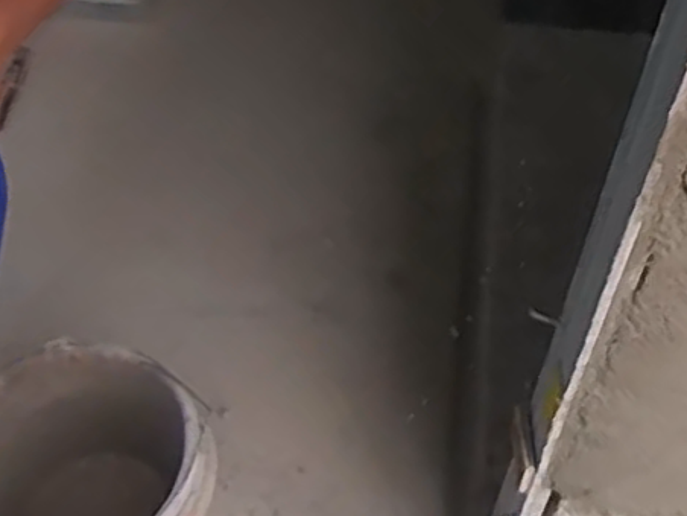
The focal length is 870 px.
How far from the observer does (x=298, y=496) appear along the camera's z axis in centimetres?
104.2

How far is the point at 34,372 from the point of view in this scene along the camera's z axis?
91.1 cm

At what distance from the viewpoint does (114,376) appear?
910 mm

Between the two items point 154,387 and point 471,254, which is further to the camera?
point 471,254

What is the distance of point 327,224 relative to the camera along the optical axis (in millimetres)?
1327

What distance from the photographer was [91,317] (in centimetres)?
118.5

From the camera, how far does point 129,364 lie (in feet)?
2.970

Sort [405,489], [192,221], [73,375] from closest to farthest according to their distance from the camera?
1. [73,375]
2. [405,489]
3. [192,221]

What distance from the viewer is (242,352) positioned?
45.84 inches

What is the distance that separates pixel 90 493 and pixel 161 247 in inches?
15.45

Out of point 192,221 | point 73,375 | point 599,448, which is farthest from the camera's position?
point 192,221

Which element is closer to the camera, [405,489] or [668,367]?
[668,367]

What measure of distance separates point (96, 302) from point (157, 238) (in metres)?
0.127

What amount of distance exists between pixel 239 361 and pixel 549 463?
0.547 metres

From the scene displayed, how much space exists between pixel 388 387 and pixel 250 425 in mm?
190

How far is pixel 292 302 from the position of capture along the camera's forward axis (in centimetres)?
122.0

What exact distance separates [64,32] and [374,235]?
72.2cm

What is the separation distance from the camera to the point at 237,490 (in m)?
1.034

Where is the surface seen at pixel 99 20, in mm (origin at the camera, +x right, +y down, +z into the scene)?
(-453, -440, 1654)

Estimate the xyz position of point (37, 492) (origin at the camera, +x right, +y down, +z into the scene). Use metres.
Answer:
(-0.339, 0.259, 0.964)

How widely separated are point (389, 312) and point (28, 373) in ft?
1.686

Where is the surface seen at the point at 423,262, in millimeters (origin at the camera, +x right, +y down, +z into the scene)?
(121, 7, 1320)

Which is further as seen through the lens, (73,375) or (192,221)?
(192,221)
